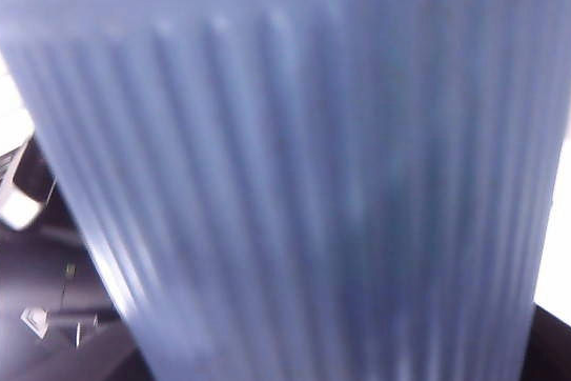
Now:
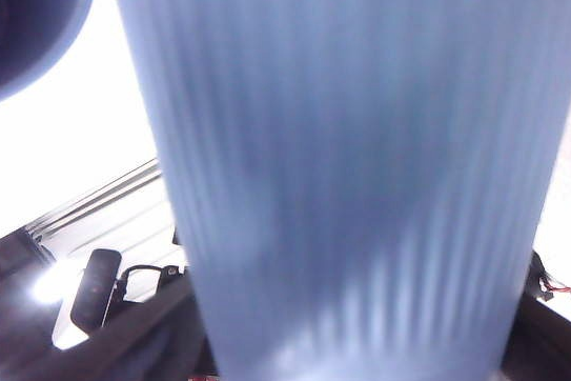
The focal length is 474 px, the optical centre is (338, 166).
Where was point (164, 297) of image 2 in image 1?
on the gripper
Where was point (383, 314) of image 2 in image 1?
out of view
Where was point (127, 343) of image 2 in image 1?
on the gripper
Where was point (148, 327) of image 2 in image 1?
on the gripper
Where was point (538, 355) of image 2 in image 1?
on the gripper
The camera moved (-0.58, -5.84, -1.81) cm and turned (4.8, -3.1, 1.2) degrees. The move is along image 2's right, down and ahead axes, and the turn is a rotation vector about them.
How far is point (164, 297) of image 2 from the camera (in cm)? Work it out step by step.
In image 1: it moves with the camera, so can't triangulate
Depth ~ 10.6 cm
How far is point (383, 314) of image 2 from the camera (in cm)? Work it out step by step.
In image 1: out of view, so can't triangulate
Depth ~ 7.5 cm
